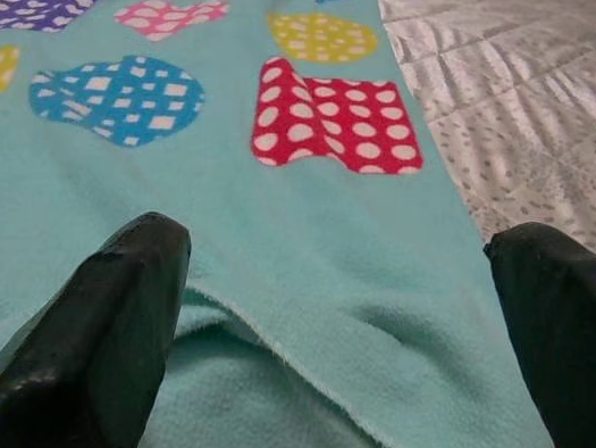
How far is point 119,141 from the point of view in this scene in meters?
0.329

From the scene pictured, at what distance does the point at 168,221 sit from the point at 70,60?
0.387 m

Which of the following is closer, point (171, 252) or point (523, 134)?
point (171, 252)

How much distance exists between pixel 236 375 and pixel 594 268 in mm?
166

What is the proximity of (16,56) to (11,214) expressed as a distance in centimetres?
21.6

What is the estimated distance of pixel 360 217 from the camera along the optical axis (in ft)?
0.954

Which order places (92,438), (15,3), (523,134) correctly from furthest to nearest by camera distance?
(15,3), (523,134), (92,438)

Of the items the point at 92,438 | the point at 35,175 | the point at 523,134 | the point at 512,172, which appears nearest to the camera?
the point at 92,438

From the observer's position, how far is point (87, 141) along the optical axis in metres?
0.323

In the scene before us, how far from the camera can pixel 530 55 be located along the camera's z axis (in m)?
0.545

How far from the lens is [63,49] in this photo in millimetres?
425

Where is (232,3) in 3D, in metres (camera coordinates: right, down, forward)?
(-0.080, -0.267, 0.555)

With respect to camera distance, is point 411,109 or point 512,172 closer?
point 512,172

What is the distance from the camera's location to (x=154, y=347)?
80mm

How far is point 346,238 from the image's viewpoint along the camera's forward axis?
275mm

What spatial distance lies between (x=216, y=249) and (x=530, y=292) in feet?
0.627

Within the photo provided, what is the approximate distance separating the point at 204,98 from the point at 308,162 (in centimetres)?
11.8

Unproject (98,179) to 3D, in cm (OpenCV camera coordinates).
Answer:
(-12.7, -2.9, 29.3)

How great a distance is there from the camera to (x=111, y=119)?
34.7 centimetres

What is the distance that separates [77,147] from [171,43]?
0.620 feet

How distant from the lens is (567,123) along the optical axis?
1.399ft

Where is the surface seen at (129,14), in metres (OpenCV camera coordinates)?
(-0.187, -0.233, 0.509)

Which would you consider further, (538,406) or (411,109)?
(411,109)
